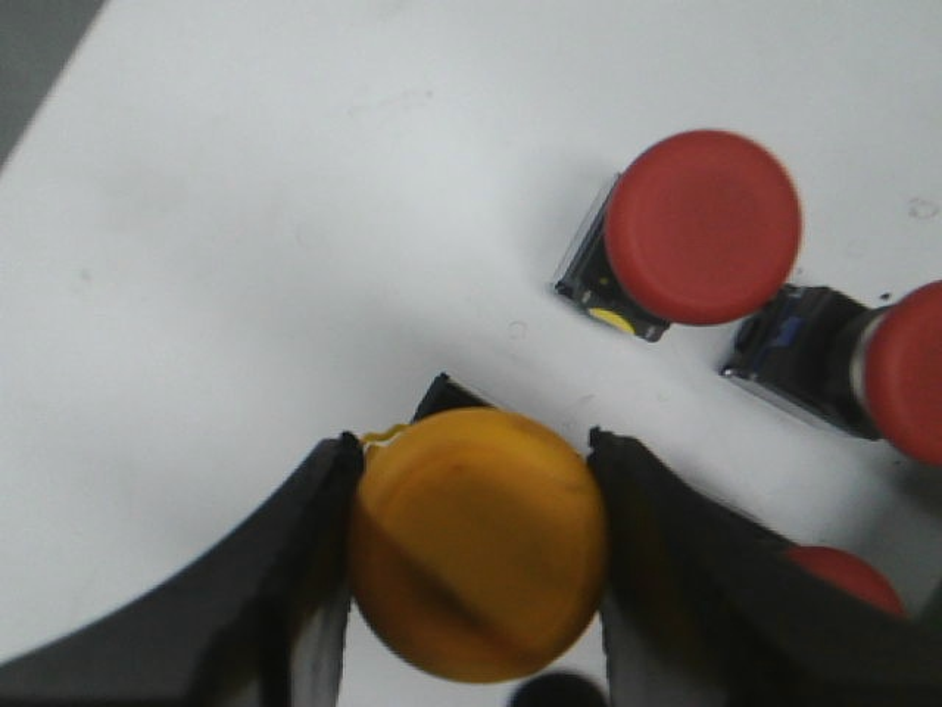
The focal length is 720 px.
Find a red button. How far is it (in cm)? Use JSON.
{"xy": [704, 212], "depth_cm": 14.3}
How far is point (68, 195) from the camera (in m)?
0.211
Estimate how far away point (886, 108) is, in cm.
22.1
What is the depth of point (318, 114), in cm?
21.4
